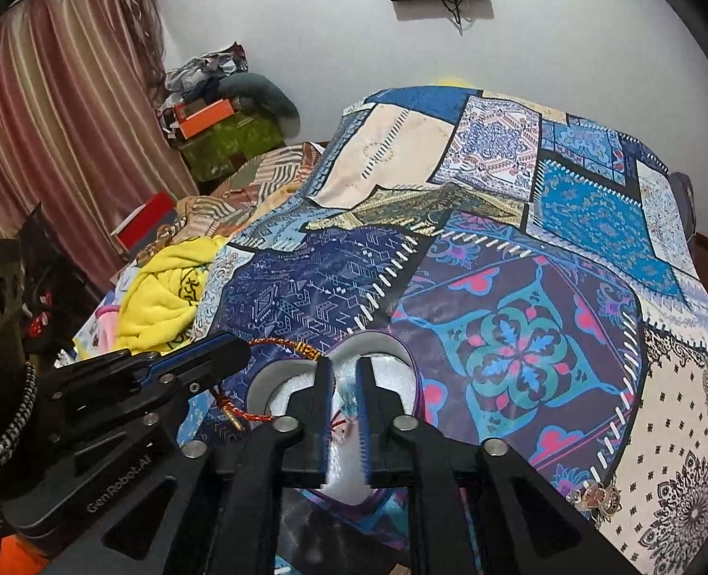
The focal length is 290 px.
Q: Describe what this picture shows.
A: A black robotic gripper reaches over an open heart-shaped container on a colorful patchwork-patterned surface, with a striped curtain and piled belongings in the background.
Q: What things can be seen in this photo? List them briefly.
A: Gripper, heart-shaped container, beaded jewelry, patchwork-print cover, yellow cloth, striped curtain, piled items
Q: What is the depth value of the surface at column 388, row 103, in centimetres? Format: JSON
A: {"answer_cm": 52.6}
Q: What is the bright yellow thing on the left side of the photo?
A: It is a crumpled yellow cloth with some dark markings on it.
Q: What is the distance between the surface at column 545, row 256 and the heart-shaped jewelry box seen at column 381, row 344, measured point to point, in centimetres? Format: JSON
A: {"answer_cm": 16.1}
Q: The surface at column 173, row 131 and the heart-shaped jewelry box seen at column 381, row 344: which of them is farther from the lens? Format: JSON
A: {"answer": "surface at column 173, row 131"}
